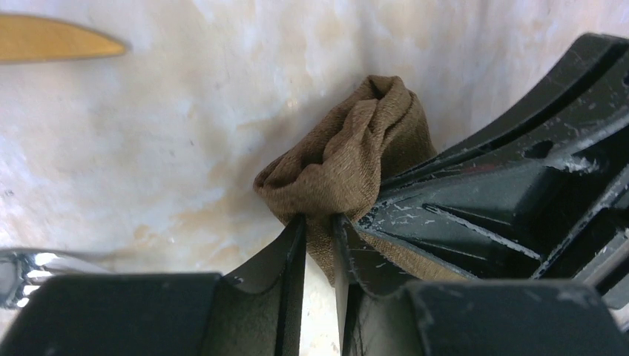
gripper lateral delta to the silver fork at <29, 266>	left: 10.3 cm
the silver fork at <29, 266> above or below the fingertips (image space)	below
